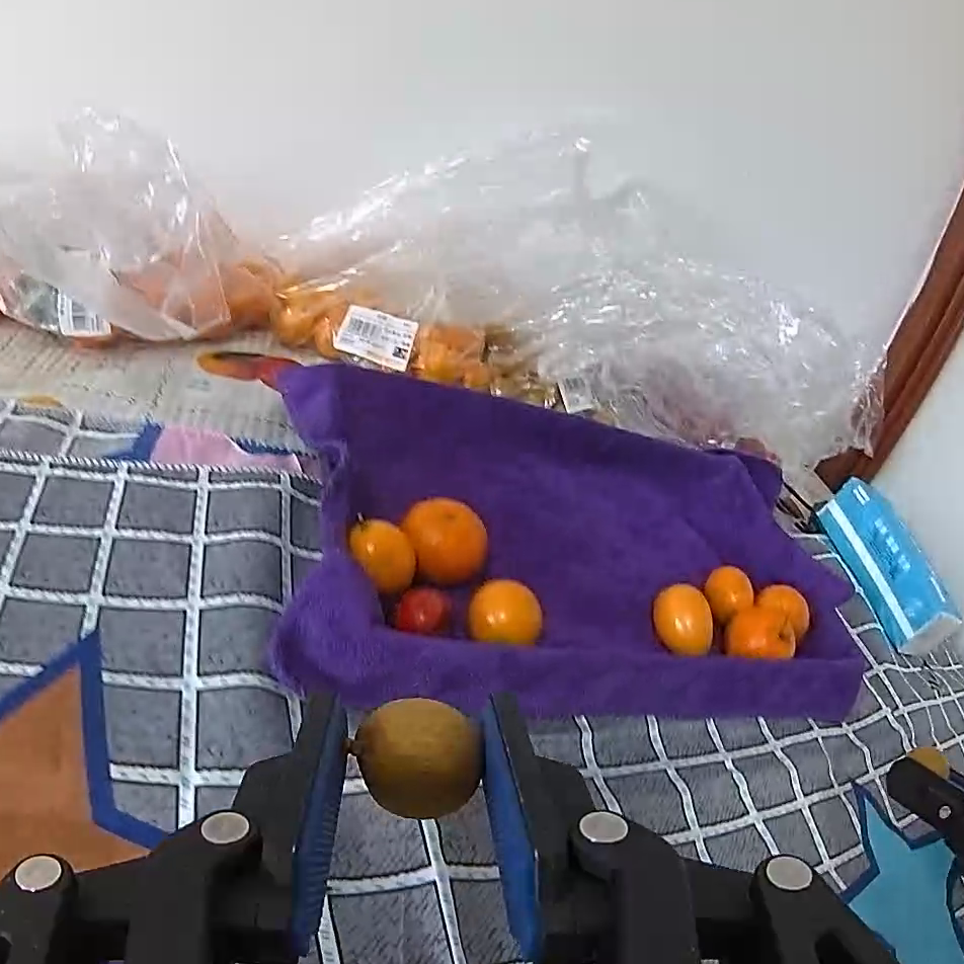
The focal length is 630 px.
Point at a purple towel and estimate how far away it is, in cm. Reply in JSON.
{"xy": [598, 517], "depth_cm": 38.3}
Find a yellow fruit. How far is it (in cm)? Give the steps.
Pixel: (418, 755)
Opposite edges: (367, 784), (478, 728)
Span in the image = sqrt((478 - 367)^2 + (784 - 728)^2) = 124 px
Real span: about 2.3 cm
Depth = focal length * real span / span in the image = 630 * 2.3 / 124 = 11.7 cm
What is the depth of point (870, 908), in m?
0.210
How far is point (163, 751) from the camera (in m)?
0.192
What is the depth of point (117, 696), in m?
0.202
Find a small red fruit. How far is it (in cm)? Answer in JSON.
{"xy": [423, 609], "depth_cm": 25.3}
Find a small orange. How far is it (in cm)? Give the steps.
Pixel: (502, 614)
Opposite edges: (468, 608), (541, 614)
Span in the image = sqrt((541 - 468)^2 + (614 - 608)^2) = 73 px
Real span: about 3.2 cm
Depth = focal length * real span / span in the image = 630 * 3.2 / 73 = 27.6 cm
